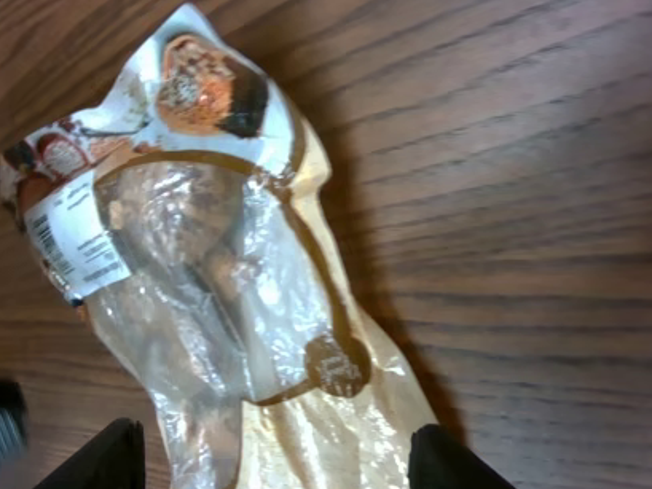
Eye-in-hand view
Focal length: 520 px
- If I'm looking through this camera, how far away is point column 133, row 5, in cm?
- Point column 133, row 5 sits about 18.2 cm away.
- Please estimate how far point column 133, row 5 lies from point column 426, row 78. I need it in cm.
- Around 11.1 cm.
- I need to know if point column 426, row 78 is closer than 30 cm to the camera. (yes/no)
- yes
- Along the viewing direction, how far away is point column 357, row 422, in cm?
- Looks like 16.6 cm.
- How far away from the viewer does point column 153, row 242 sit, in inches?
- Maybe 6.5 in.
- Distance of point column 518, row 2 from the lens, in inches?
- Somewhere near 5.1 in.
